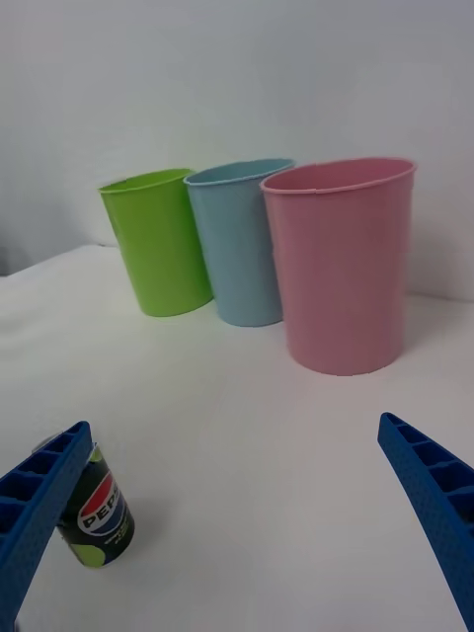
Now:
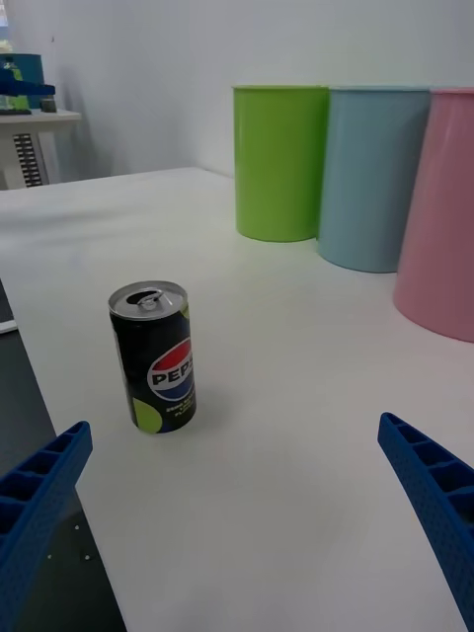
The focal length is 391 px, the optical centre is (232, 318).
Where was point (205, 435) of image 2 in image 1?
[148, 550]
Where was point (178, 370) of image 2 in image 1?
[105, 507]
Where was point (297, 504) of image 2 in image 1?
[237, 591]
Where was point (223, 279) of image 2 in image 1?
[137, 372]
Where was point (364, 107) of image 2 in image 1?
[216, 196]
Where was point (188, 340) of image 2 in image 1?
[107, 476]
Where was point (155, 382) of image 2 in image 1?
[87, 525]
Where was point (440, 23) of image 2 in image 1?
[262, 106]
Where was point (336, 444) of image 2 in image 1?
[260, 519]
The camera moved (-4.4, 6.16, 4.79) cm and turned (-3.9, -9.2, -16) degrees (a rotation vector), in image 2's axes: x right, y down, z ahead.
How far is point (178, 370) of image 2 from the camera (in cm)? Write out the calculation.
In image 1: (105, 507)
Lens distortion: small
Corrected for the turn = (105, 507) rotated by (3.9, 9.2, 16) degrees = (134, 437)
Disparity in y = 437 − 370 = 67 px
Pixels from centre = 437 − 318 = 119 px
Depth = (focal length × move down − pixels from centre × move ahead) / disparity = (391 × 6.16 − 119 × 4.79) / 67 = (2408.56 − 570.01) / 67 = 1838.55 / 67 = 27.4 cm
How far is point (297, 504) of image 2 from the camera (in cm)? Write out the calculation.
In image 1: (237, 591)
Lens distortion: too large to triangulate
Depth ≈ 24.1 cm
